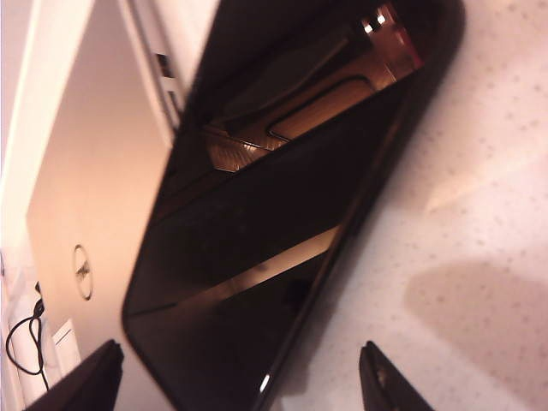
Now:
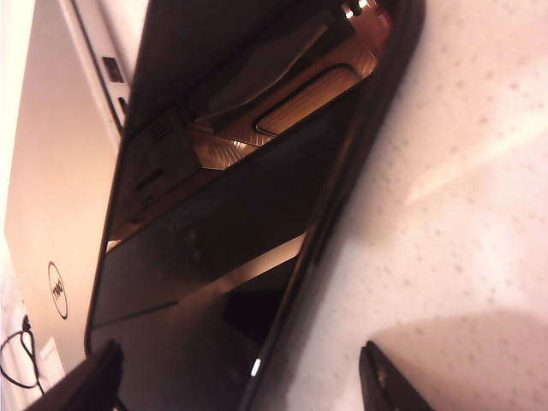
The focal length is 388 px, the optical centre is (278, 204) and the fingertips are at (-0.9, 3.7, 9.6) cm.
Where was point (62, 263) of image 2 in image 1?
[90, 245]
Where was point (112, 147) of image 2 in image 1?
[162, 135]
